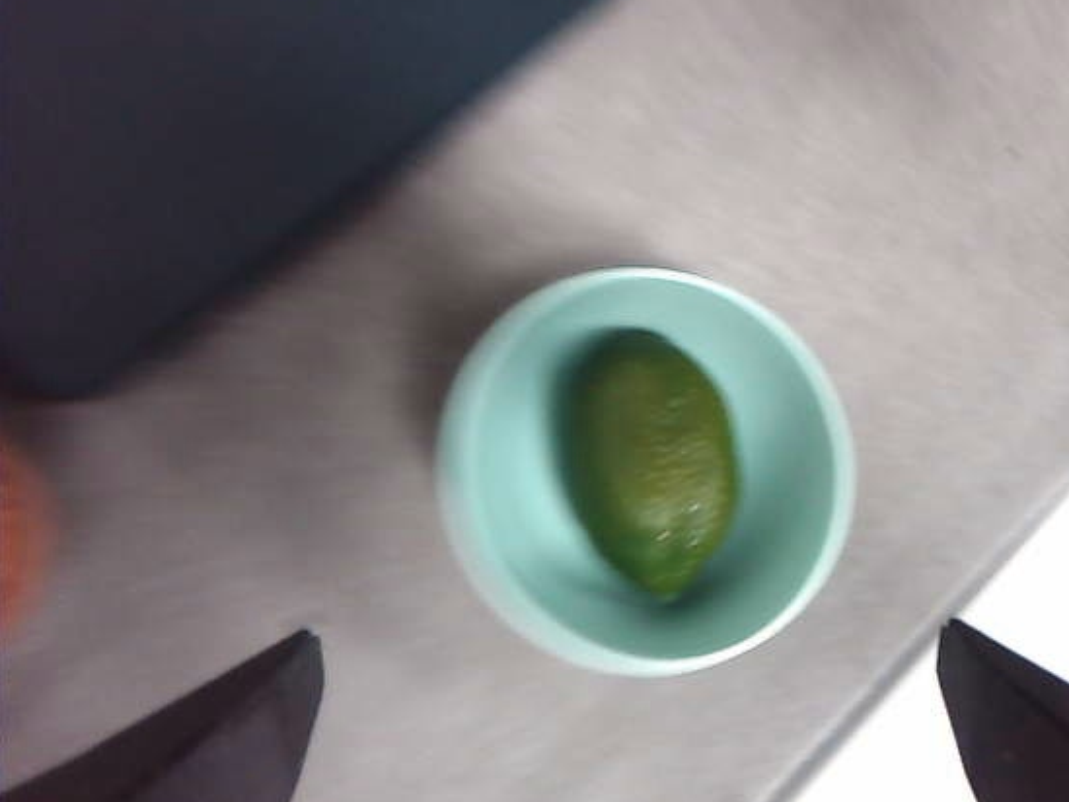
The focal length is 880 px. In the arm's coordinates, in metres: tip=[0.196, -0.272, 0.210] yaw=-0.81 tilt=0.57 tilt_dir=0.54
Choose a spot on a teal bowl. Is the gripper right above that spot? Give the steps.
Teal bowl: pixel (544, 557)
Spot straight below the gripper: (564, 629)
Gap right in the picture ~ -0.008 m
Gap up in the picture ~ 0.024 m
Picture right, in the arm's axes = (cos(yaw), sin(yaw)) = (cos(-0.81), sin(-0.81)) = (0.689, -0.724)
Picture up, in the arm's axes = (-sin(yaw), cos(yaw)) = (0.724, 0.689)
Move = gap right * picture right + gap up * picture up = -0.008 * (0.689, -0.724) + 0.024 * (0.724, 0.689) = (0.012, 0.022) m
New position = tip + move = (0.196, -0.272) + (0.012, 0.022) = (0.208, -0.250) m
Length of the move = sqrt(0.012**2 + 0.022**2) = 0.025 m
Lined up (within 0.02 m)? 0.025 >= 0.02, so no
